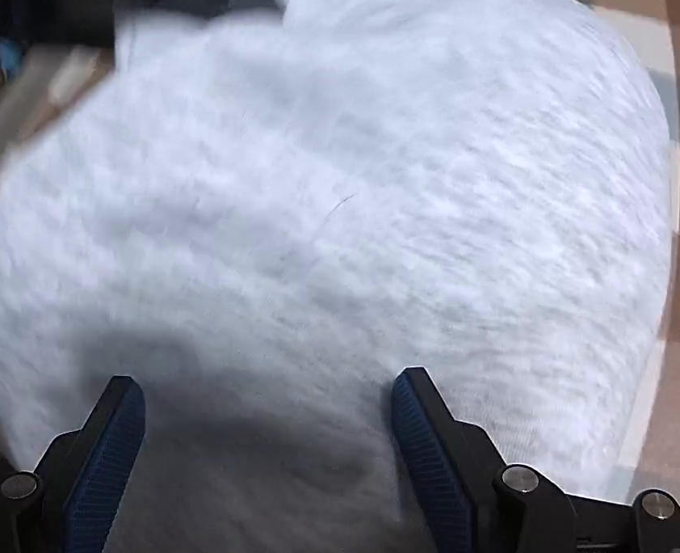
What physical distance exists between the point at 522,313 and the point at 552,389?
2.3 cm

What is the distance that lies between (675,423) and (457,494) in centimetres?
20.4

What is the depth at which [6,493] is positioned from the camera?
2.65 inches

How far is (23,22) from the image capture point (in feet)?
0.397

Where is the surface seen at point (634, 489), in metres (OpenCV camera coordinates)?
(0.150, 0.105, 0.201)

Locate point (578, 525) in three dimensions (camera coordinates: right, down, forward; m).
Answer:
(0.043, 0.043, 0.072)

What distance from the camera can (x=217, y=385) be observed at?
5.28 inches

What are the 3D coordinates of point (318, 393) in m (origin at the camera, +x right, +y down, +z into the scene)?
(-0.005, 0.031, 0.129)

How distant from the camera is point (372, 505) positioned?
0.395 ft

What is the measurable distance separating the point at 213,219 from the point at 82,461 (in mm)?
81

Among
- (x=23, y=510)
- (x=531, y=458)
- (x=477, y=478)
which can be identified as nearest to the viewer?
(x=23, y=510)

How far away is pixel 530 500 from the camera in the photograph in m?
0.074

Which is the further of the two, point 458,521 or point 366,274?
point 366,274

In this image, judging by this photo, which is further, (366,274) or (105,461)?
(366,274)

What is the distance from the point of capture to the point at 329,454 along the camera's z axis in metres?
0.127

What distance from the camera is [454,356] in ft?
0.430

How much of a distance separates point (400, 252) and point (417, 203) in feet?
0.051

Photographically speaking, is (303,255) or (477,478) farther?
(303,255)

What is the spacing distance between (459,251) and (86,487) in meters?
0.109

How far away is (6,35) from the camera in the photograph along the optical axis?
120mm

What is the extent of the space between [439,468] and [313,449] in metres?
0.045

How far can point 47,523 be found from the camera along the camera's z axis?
6.6cm

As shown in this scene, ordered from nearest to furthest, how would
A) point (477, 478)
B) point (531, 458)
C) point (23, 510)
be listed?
1. point (23, 510)
2. point (477, 478)
3. point (531, 458)
